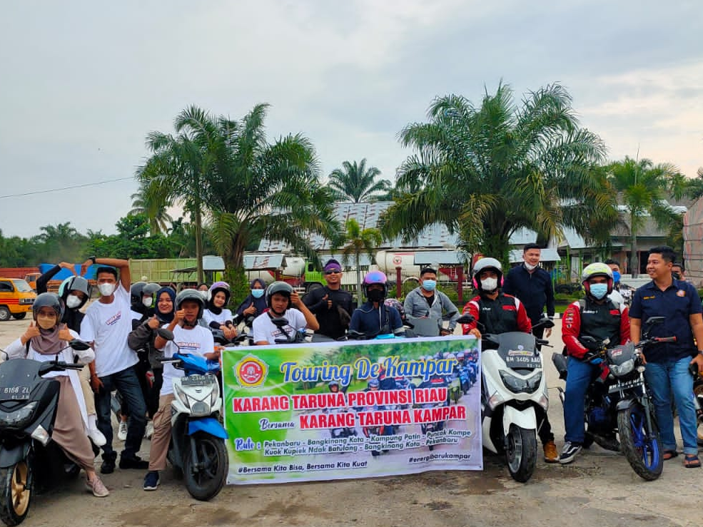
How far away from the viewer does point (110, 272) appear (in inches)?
268

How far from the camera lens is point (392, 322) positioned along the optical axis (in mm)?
7498

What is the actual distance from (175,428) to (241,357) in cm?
75

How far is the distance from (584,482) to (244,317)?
404cm

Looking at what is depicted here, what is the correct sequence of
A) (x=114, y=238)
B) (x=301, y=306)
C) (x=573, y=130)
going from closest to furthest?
(x=301, y=306)
(x=573, y=130)
(x=114, y=238)

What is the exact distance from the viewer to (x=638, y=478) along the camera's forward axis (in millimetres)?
6047

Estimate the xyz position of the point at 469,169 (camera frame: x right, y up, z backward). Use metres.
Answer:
(3.32, 2.64, -22.59)

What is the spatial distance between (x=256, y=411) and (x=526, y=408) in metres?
2.10

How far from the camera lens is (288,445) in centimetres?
602

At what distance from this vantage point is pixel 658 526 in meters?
4.91

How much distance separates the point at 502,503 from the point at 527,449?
0.60m

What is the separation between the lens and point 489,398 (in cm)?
636

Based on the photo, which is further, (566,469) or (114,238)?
(114,238)

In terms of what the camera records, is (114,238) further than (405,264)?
Yes

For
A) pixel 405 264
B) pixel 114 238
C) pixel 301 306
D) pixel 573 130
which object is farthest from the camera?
pixel 114 238

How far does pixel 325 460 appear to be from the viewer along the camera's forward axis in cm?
606

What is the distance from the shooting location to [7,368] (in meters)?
5.20

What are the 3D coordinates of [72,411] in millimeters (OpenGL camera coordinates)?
(-2089, -1103, -5588)

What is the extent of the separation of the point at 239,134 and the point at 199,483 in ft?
65.7

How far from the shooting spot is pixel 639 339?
6.59m

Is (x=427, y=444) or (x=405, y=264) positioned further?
(x=405, y=264)

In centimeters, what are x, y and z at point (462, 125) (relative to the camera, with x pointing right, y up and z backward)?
(312, 393, -2284)

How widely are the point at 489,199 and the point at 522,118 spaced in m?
2.69
